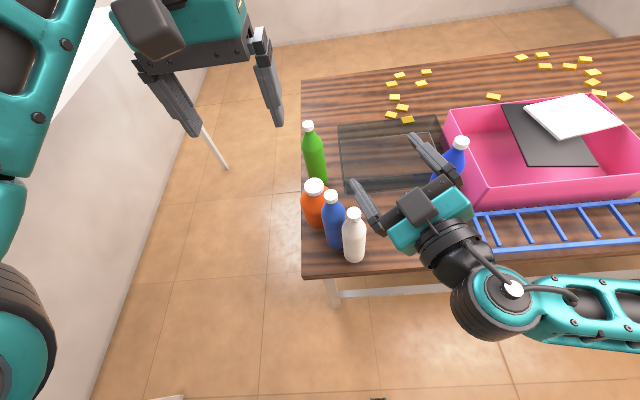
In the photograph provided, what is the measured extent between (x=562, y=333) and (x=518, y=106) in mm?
908

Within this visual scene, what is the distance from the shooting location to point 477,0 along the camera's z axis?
2.80 metres

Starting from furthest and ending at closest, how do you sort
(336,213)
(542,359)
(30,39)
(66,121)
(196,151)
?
1. (196,151)
2. (66,121)
3. (542,359)
4. (336,213)
5. (30,39)

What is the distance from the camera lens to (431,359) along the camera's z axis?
1249mm

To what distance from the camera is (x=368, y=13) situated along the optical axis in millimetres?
2862

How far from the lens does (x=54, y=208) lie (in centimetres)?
125.0

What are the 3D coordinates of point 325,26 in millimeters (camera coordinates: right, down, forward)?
(64, -2012, 2953)

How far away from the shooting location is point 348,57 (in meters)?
2.80

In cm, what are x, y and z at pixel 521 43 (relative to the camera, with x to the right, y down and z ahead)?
(203.9, -158.4, 257.7)

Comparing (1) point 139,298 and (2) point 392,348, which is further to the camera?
(1) point 139,298

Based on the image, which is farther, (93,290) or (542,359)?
(93,290)

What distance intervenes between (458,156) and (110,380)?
6.409 ft

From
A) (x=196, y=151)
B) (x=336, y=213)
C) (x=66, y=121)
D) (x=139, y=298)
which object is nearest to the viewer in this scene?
(x=336, y=213)

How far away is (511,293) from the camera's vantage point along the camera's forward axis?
217 millimetres

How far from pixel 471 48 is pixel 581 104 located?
2.31m

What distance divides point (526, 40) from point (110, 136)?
3.77 meters

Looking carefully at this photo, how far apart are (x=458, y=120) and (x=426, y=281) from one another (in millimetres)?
913

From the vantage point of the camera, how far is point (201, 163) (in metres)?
2.17

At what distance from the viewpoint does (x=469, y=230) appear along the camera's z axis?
267mm

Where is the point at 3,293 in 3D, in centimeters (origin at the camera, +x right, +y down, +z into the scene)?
(-15.4, 4.5, 12.4)

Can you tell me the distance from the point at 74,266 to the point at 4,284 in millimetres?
1646

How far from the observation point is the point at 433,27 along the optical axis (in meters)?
2.94

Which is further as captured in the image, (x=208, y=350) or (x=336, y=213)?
(x=208, y=350)
